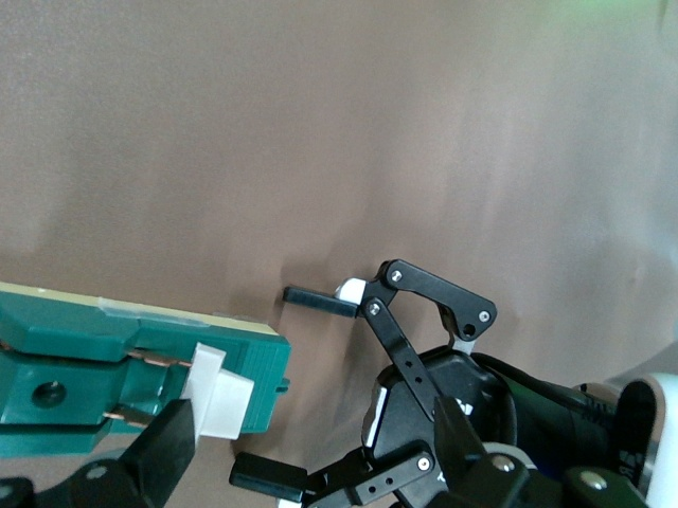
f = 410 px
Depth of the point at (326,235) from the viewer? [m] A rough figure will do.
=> about 0.22 m
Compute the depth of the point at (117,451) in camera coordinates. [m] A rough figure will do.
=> about 0.17 m
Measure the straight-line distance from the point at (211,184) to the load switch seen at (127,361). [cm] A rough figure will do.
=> about 8 cm
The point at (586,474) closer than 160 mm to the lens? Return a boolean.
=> true
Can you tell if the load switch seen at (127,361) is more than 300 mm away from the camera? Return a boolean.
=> false
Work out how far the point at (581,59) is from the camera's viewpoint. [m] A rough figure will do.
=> about 0.33 m
